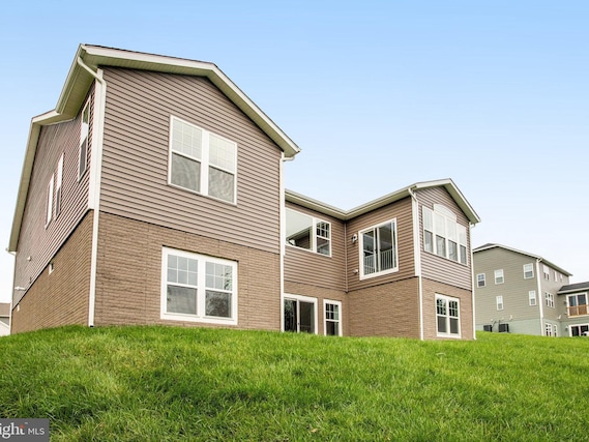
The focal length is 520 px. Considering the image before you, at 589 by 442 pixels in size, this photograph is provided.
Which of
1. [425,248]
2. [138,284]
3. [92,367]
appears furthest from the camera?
[425,248]

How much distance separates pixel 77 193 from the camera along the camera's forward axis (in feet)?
36.8

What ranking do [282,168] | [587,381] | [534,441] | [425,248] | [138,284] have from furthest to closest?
[425,248] → [282,168] → [138,284] → [587,381] → [534,441]

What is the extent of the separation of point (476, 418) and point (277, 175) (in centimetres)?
895

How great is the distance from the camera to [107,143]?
10.5 m

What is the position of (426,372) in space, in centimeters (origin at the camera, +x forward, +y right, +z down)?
(764, 195, 222)

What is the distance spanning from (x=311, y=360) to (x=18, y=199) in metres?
15.6

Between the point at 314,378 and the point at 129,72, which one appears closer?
the point at 314,378

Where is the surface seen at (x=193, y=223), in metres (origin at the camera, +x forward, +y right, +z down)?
(11.55, -2.22, 0.05)

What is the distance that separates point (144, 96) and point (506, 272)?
32857 millimetres

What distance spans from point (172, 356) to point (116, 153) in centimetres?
495

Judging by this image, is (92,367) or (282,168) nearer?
(92,367)

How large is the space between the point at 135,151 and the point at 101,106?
1.08 meters

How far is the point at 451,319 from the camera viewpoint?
17938mm

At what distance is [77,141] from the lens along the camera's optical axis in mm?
11964

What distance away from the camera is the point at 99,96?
10553 mm

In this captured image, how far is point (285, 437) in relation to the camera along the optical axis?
5340 millimetres

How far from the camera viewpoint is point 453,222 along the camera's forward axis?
19.2 meters

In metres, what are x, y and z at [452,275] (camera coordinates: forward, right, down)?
(18.31, 5.58, 1.93)

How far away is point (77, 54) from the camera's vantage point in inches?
409

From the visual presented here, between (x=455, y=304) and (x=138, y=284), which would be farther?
(x=455, y=304)

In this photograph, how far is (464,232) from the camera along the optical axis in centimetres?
1991

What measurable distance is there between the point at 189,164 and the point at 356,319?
9153mm
